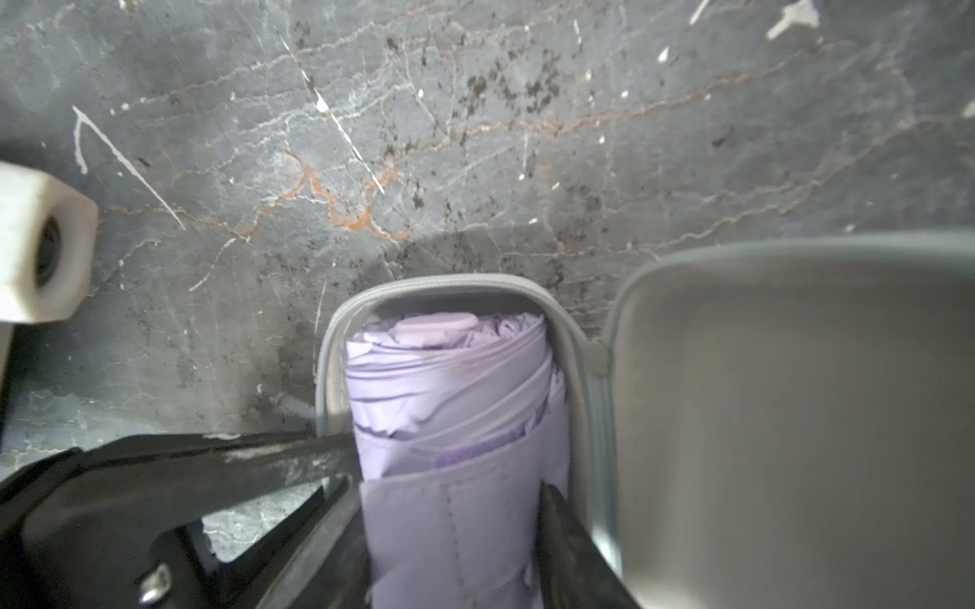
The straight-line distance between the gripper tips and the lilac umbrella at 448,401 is 4 centimetres.
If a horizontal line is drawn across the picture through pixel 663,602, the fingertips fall above it.
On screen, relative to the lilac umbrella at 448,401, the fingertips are lower.
